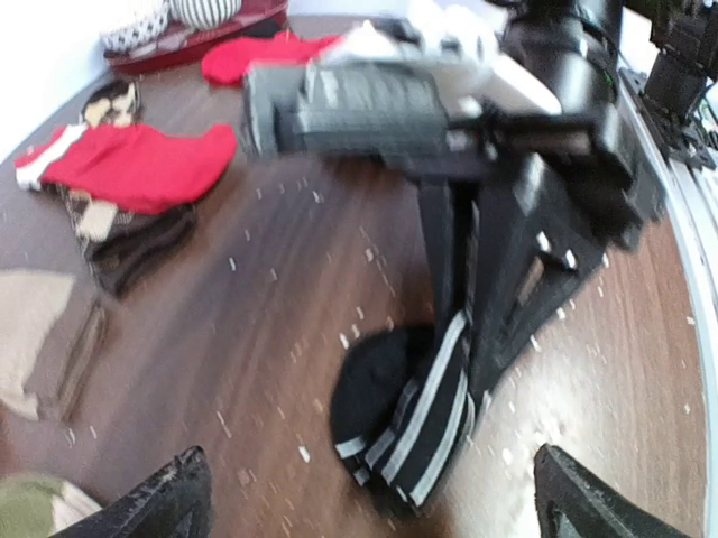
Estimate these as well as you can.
- What's the camera's distance to pixel x=456, y=444?
1. 11.8 cm
2. 24.4 cm
- 1. 11.8 cm
- Is pixel x=383, y=312 further back in the scene than pixel x=509, y=263?
1. Yes
2. No
- 1. Yes
- Is pixel x=92, y=283 farther from the camera than pixel x=656, y=507?
1. Yes
2. No
- 1. Yes
- I want to know how far pixel x=355, y=116 is from the camera.
1. 8.0 cm
2. 4.6 cm
- 1. 8.0 cm
- How far apart, point to point, are pixel x=509, y=263 and pixel x=383, y=312?
1. 4.1 cm
2. 7.9 cm
- 2. 7.9 cm
- Looking at this photo, what's the depth of pixel x=644, y=317?
1. 33.5 cm
2. 126.8 cm
3. 17.2 cm
4. 65.2 cm
- 3. 17.2 cm
- Pixel x=92, y=283 from pixel x=355, y=116, distance?
1. 20.8 cm
2. 45.1 cm
- 1. 20.8 cm
- Checking: how far is pixel x=656, y=507 from pixel x=456, y=444?
1. 19.9 cm
2. 6.4 cm
3. 3.7 cm
4. 11.3 cm
- 4. 11.3 cm
